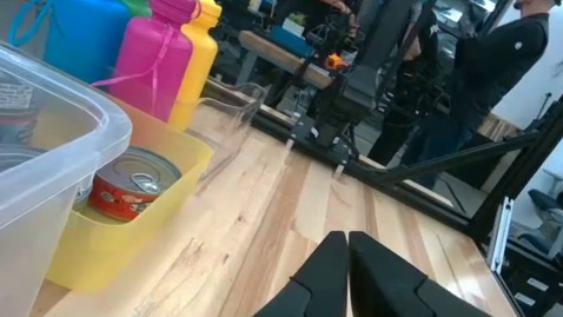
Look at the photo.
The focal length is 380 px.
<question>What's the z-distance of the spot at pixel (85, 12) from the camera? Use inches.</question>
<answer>about 17.1 inches</answer>
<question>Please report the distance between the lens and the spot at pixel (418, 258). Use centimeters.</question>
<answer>about 54.8 centimeters</answer>
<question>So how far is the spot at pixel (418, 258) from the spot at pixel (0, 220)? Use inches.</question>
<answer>about 21.2 inches</answer>
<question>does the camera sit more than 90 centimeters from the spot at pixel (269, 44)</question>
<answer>yep</answer>
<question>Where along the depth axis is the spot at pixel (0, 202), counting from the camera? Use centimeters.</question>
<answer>about 10.9 centimeters</answer>
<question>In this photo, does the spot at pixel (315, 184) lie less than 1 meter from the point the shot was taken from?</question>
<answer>yep</answer>
